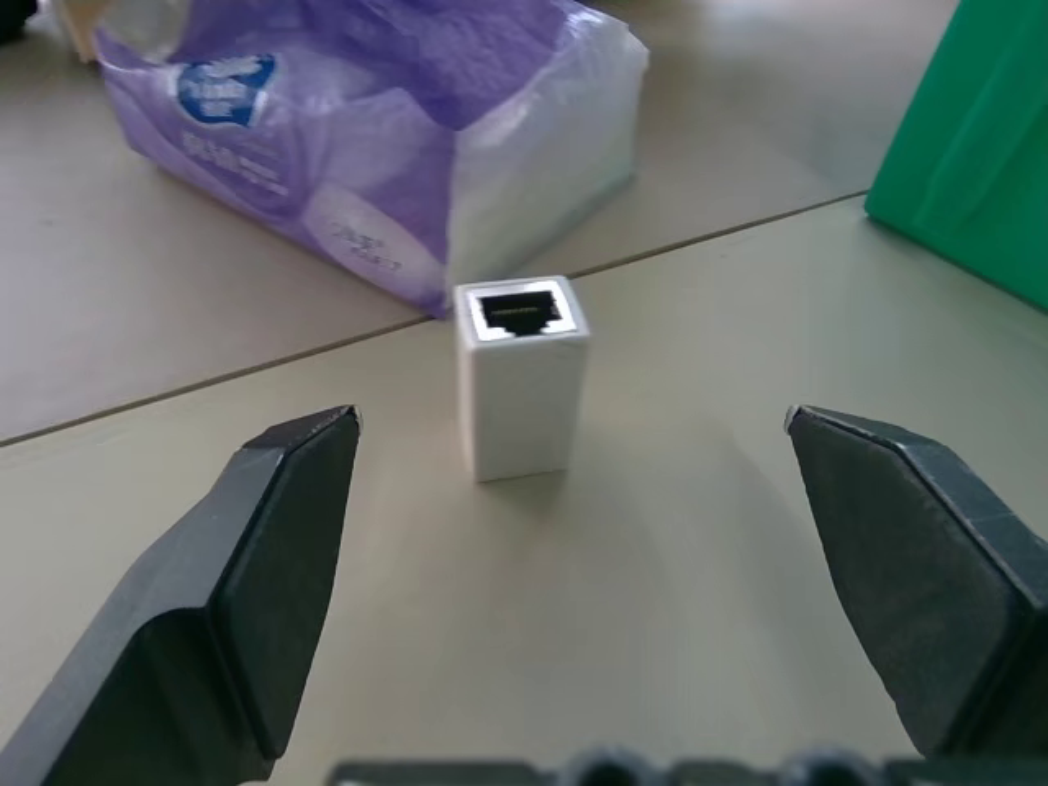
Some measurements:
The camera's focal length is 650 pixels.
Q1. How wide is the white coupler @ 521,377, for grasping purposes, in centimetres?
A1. 2.2

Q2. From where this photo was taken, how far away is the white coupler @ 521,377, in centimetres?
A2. 11.1

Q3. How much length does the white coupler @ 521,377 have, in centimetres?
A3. 3.7

